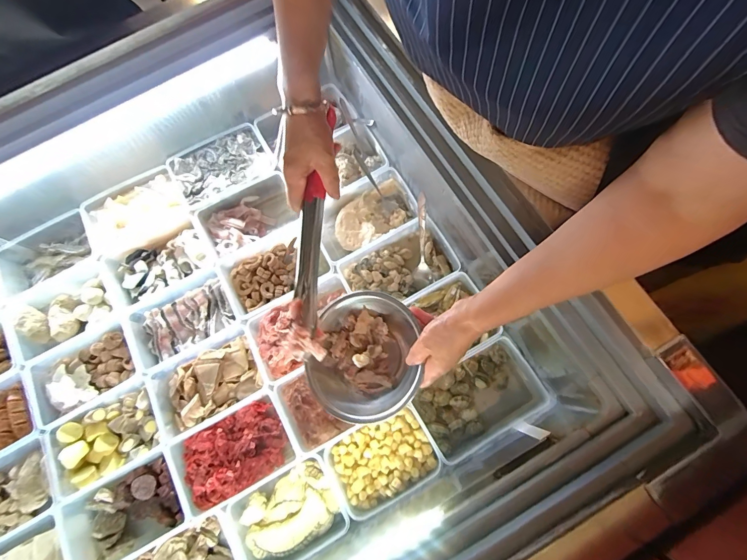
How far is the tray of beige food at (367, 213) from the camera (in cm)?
66.9
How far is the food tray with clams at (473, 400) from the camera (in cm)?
56.3
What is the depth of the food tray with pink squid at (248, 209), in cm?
70.5
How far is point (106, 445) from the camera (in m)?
0.575
